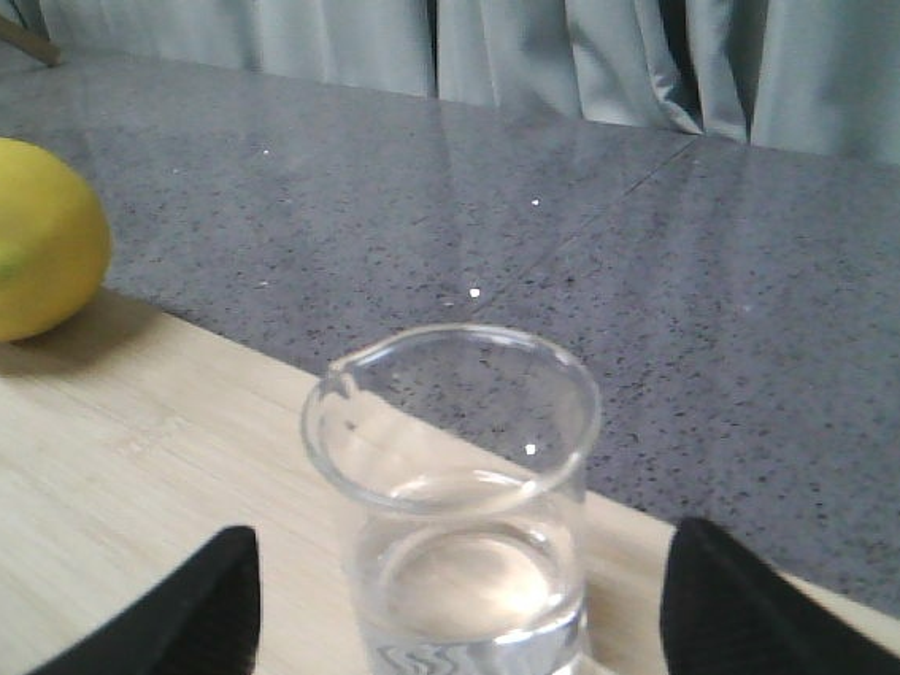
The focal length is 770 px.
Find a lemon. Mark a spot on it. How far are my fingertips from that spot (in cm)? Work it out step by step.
Where the fingertips would meet: pixel (476, 575), depth ≈ 11.7 cm
Lemon: pixel (34, 234), depth ≈ 22.8 cm
Forward = object depth − fingertip depth = 22.8 − 11.7 = 11.1 cm
Right of the fingertips ≈ -12.8 cm
Down from the fingertips ≈ -7.0 cm
Straight-line distance = √(forward² + right² + down²) = √(11.1² + (-12.8)² + (-7.0)²) = 18.3 cm
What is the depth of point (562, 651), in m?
0.141
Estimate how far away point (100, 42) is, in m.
0.753
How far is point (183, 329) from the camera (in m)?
0.266
